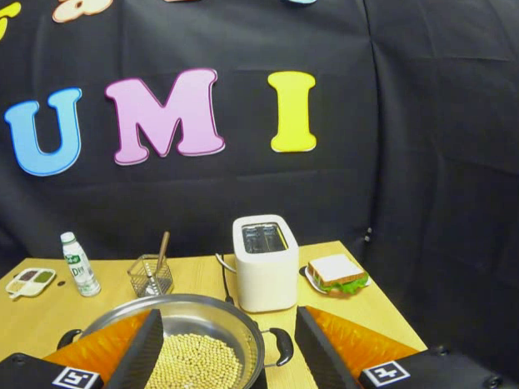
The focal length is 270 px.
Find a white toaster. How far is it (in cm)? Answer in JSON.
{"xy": [265, 262], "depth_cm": 49.1}
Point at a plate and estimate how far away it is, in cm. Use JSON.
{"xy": [314, 279], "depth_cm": 61.0}
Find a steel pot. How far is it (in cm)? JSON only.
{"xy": [212, 322], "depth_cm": 42.5}
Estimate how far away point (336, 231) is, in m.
1.070
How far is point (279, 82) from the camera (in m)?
0.865
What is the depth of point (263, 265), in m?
0.493
